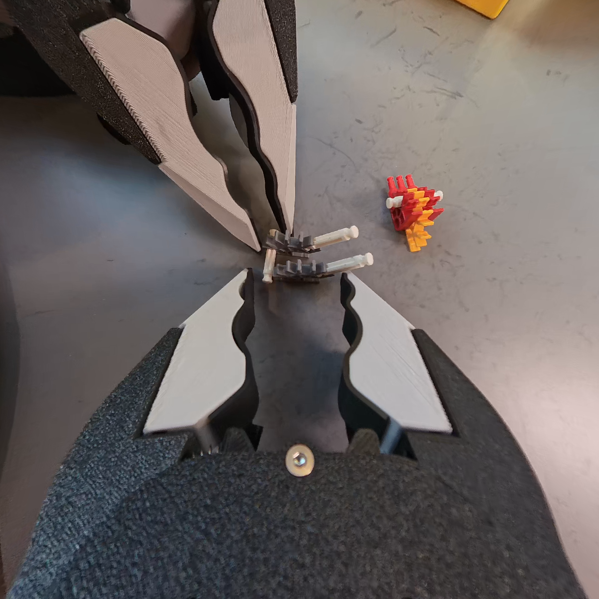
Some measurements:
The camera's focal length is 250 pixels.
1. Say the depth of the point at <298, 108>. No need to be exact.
18 centimetres
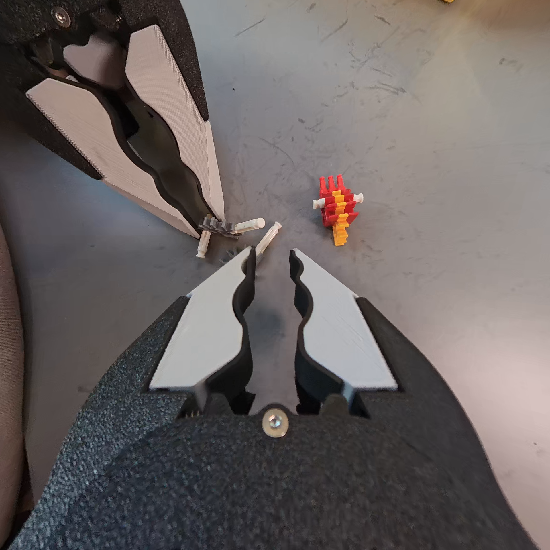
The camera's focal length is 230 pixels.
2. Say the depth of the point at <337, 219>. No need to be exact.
15 centimetres
